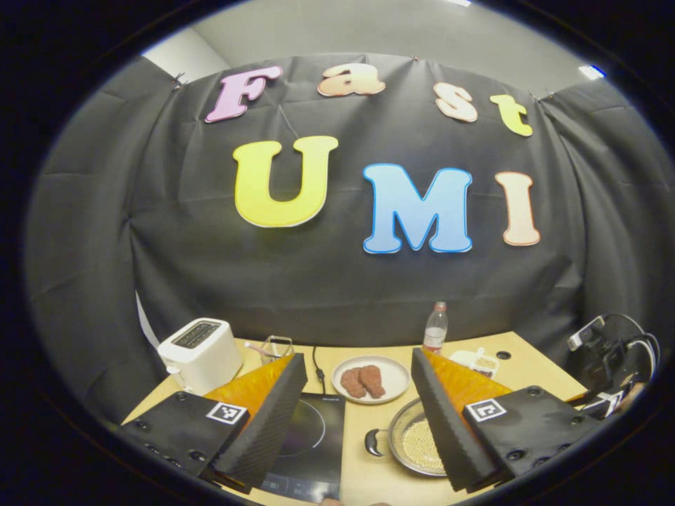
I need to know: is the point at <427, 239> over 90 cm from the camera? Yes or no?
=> no
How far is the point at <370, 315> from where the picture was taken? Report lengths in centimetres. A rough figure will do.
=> 70 cm
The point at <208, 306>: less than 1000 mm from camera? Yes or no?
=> yes
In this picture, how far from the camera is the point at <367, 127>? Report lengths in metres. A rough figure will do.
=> 0.62 m
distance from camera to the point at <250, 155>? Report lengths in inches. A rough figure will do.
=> 25 in
